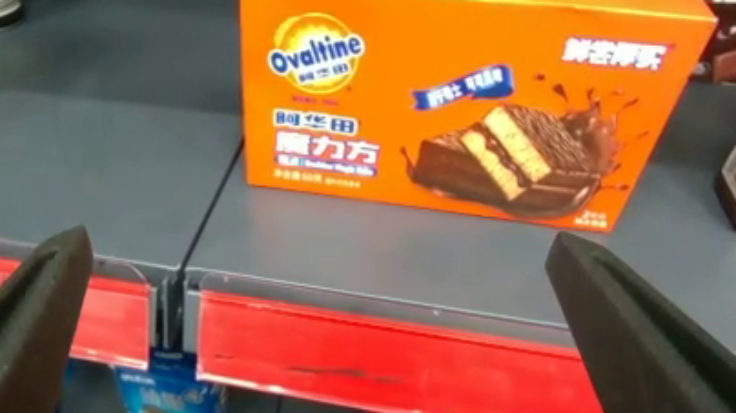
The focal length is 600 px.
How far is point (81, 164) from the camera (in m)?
0.306
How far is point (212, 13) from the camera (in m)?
0.451
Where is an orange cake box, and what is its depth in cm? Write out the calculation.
Location: (463, 88)
Edges: (243, 77), (672, 108)
Span in pixels = √((672 - 243)² + (108 - 77)²) = 430 px
True span ≈ 16.5 cm
Distance = focal length · true span / span in pixels = 600 · 16.5 / 430 = 23.0 cm
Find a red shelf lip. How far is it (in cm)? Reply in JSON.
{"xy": [347, 359], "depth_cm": 24.1}
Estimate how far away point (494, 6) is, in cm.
21.0
